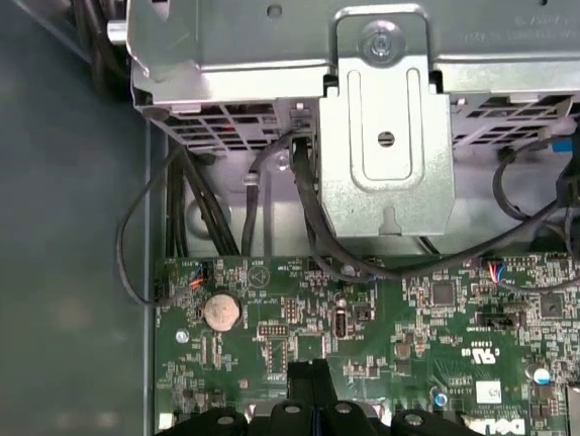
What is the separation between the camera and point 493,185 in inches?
8.48

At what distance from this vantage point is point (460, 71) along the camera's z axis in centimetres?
14.9

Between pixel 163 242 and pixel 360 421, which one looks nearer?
pixel 360 421

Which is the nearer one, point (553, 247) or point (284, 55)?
point (284, 55)

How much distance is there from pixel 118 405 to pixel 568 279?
0.243 meters

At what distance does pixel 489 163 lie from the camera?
23.9 cm

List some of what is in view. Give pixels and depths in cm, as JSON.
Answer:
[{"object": "metal bracket", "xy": [384, 159], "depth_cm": 14.7}, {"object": "coin battery", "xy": [219, 313], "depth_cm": 22.2}, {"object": "green circuit board", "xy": [419, 320], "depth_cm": 22.2}]

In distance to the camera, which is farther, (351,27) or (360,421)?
(351,27)

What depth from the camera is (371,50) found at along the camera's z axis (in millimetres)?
150

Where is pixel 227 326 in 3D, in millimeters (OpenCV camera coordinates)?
(-34, 59, 221)

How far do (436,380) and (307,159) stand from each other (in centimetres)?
14.4

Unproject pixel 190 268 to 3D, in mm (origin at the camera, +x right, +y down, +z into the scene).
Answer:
(-57, 29, 230)

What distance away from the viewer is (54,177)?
146mm

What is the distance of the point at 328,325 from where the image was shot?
22.4cm

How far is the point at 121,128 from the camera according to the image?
19.8 cm

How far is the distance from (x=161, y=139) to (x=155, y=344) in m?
0.119

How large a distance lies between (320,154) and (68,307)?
113 millimetres

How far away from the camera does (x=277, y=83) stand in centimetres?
15.3
